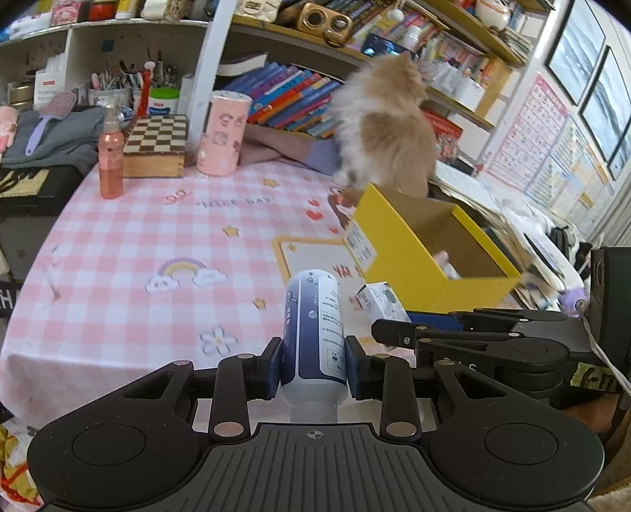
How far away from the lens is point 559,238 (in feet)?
5.008

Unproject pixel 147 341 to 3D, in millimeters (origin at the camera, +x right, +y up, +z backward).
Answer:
(-177, -88, -264)

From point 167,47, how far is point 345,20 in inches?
21.11

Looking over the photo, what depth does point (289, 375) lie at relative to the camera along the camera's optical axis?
116 mm

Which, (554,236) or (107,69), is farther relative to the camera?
(554,236)

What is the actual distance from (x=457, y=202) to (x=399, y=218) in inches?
18.69

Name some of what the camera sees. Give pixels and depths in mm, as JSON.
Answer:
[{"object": "fluffy cream cat", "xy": [388, 122], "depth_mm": 586}, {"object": "pink cylinder", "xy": [225, 132], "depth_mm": 504}, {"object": "chessboard box", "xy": [156, 144], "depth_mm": 494}, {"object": "pink checked tablecloth", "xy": [138, 237], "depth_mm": 368}, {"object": "open yellow cardboard box", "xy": [414, 244], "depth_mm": 371}, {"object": "orange spray bottle", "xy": [111, 158], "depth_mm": 362}]

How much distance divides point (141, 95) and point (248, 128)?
11.51 inches

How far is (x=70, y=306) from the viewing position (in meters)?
0.249

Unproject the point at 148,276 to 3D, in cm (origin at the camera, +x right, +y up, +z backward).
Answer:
(-20.9, -2.4, -32.5)

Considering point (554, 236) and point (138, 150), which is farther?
point (554, 236)

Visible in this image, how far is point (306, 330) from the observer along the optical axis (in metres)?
0.132

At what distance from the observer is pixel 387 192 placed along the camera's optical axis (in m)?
0.488

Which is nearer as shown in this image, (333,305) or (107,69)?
(333,305)

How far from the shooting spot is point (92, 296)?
0.893 ft

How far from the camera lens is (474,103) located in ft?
2.556

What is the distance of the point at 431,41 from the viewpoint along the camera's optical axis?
0.658 m

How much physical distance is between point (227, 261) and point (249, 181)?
0.827 feet
